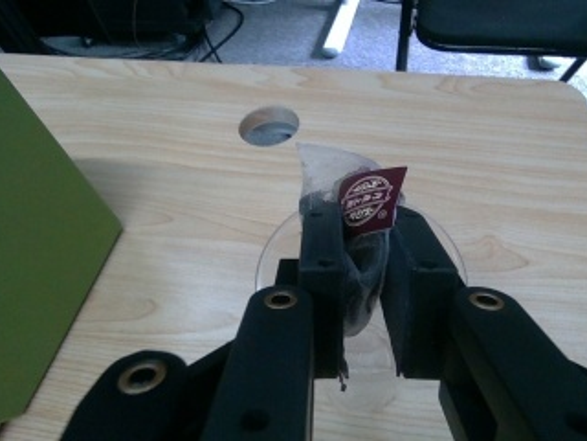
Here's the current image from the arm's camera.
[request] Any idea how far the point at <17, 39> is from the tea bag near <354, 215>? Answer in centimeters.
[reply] 160.8 centimeters
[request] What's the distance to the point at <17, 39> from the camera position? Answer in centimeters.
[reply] I'd estimate 131.2 centimeters.
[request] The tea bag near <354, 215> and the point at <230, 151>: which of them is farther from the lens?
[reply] The point at <230, 151> is more distant.
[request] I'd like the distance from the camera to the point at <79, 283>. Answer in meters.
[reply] It's about 0.242 meters away.
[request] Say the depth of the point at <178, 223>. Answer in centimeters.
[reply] Estimated at 27.8 centimeters.
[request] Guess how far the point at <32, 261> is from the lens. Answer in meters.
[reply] 0.209 meters or so.
